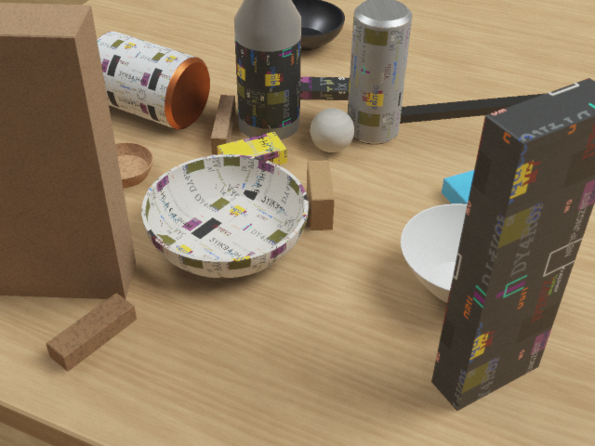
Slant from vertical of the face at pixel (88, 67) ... 0°
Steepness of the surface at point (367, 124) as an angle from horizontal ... 90°
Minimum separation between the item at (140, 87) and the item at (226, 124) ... 1.2 centimeters
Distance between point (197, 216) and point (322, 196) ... 11.2 centimeters
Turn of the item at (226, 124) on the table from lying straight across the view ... 87°
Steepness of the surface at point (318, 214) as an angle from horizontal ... 90°
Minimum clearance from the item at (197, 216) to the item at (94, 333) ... 4.6 centimeters
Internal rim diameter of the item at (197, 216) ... 13.1 centimeters
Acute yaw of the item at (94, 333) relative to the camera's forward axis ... 39°
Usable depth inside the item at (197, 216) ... 3.3 centimeters
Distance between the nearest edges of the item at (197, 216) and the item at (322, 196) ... 0.4 centimeters
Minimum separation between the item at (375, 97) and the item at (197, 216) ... 11.7 centimeters
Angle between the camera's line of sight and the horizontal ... 42°
